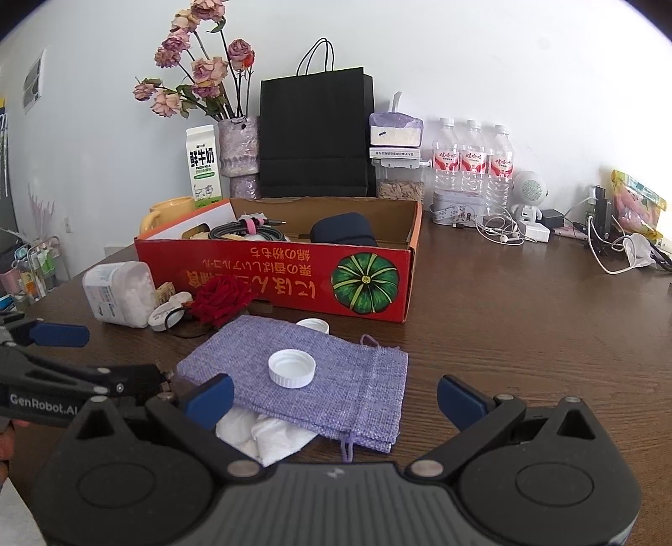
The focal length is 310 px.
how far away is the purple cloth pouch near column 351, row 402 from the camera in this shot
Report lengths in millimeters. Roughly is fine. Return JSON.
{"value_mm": 184}
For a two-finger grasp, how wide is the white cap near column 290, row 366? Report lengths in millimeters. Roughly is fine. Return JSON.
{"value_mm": 29}
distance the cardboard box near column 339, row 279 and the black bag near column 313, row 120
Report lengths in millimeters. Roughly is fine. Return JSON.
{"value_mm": 487}
